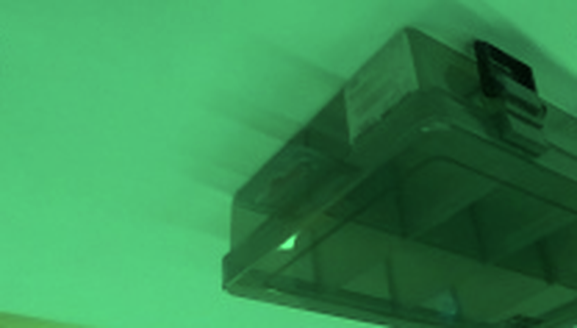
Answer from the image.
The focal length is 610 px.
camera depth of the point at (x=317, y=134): 23.6 centimeters.
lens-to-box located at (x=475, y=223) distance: 24.5 centimeters.
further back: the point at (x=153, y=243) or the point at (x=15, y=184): The point at (x=153, y=243).
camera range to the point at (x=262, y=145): 26.0 centimeters.
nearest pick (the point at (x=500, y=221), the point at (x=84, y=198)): The point at (x=500, y=221).
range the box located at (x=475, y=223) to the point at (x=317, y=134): 7.6 centimeters.
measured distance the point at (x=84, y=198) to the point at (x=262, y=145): 8.9 centimeters.
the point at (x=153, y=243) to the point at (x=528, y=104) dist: 20.2 centimeters.
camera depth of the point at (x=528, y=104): 20.7 centimeters.
